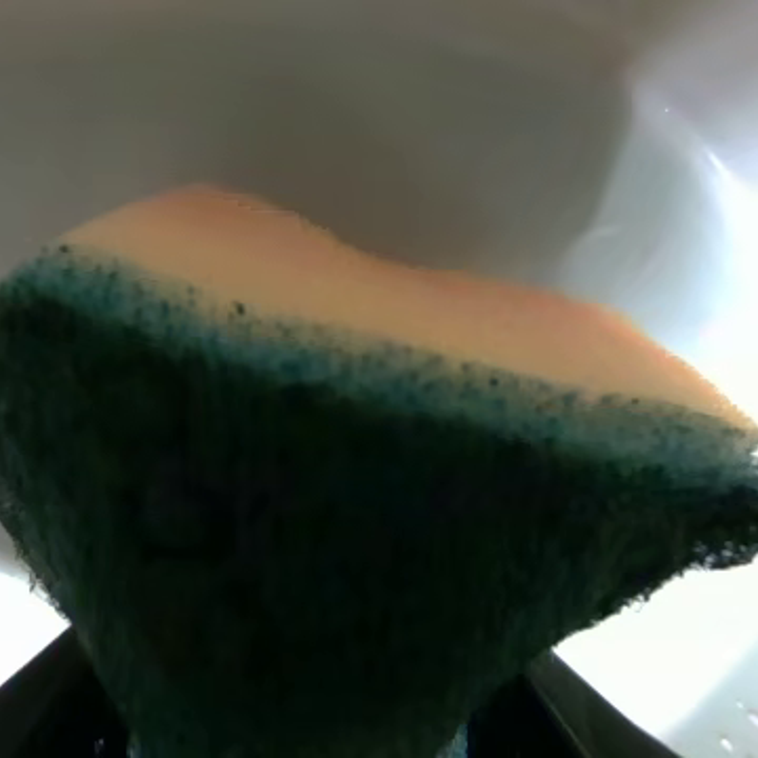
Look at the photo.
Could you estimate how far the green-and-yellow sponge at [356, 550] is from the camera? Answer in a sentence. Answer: From the lens, the green-and-yellow sponge at [356, 550] is about 57 millimeters away.
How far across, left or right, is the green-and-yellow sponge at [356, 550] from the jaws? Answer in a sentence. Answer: The side offset from the fingertips to the green-and-yellow sponge at [356, 550] works out to 6 millimeters right.
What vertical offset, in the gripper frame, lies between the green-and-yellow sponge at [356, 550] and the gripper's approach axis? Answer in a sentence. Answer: In the gripper's frame, the green-and-yellow sponge at [356, 550]'s up/down displacement from the approach line is 34 millimeters up.
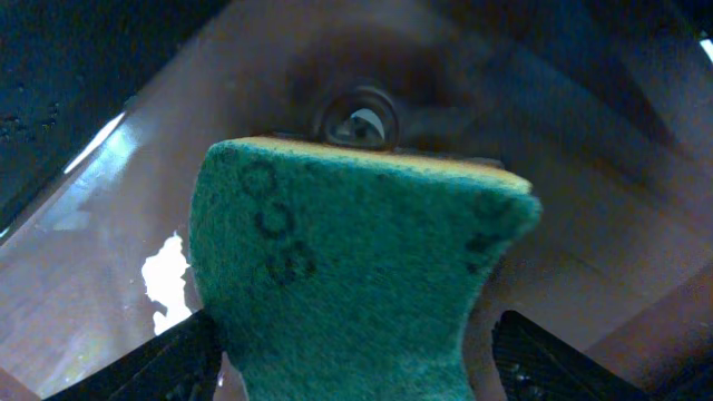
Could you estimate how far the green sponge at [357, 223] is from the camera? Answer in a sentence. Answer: From the lens, the green sponge at [357, 223] is about 74 millimeters away.
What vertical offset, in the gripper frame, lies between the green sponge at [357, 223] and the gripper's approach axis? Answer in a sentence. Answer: In the gripper's frame, the green sponge at [357, 223]'s up/down displacement from the approach line is 36 millimeters up.
